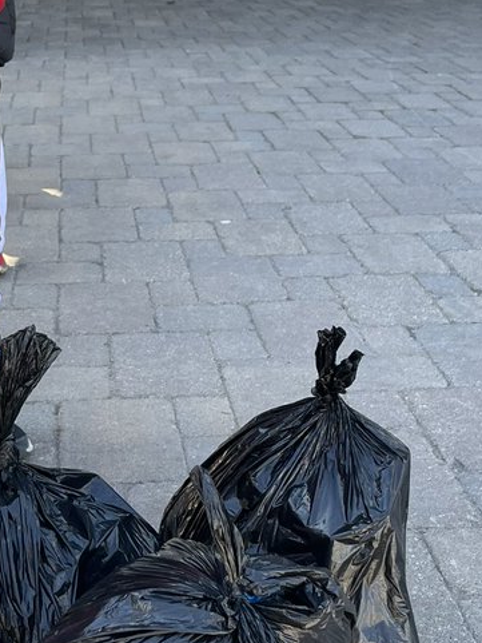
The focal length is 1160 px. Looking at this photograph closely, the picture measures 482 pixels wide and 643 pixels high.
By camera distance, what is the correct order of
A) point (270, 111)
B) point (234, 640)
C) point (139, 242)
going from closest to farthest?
1. point (234, 640)
2. point (139, 242)
3. point (270, 111)

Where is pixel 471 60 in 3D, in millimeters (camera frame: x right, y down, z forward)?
(1682, -1900, 8878)

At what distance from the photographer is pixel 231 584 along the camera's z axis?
5.52ft

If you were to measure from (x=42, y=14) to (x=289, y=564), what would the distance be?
10.3 metres

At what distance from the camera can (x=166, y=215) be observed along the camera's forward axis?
5.31m

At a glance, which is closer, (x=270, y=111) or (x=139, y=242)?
(x=139, y=242)

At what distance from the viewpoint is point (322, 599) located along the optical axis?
5.81 ft

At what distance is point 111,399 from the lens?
11.5 feet

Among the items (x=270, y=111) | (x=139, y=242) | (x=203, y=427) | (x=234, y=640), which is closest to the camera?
(x=234, y=640)

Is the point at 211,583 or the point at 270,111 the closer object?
the point at 211,583

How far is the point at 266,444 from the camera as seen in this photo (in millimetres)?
2152

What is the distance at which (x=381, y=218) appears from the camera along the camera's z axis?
208 inches

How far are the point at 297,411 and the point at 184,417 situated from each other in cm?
123

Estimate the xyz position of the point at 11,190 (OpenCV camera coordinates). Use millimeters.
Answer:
(-1137, -644, 5700)

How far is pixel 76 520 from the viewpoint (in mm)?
2054

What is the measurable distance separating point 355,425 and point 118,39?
8278 mm

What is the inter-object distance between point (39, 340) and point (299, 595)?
670mm

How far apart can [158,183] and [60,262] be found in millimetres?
1244

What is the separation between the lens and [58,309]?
13.8ft

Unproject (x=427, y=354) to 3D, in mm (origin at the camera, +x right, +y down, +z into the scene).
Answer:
(610, 115, 3872)

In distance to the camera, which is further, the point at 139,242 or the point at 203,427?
the point at 139,242

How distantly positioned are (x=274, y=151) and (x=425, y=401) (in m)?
3.10

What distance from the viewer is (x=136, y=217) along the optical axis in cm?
529
